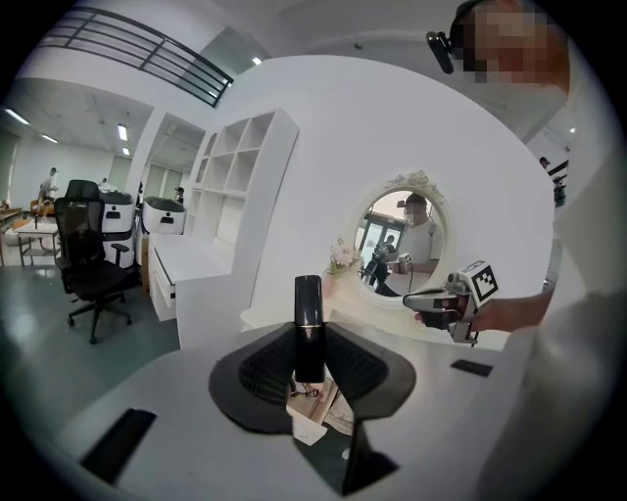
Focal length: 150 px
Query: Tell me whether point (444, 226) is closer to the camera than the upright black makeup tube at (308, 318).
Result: no
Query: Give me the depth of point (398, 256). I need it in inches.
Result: 27.8 in
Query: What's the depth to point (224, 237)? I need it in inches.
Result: 50.7 in
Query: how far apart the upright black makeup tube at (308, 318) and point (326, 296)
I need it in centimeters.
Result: 68.4 cm
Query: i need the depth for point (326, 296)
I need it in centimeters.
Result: 75.9 cm
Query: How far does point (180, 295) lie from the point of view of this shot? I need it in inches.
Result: 24.3 in
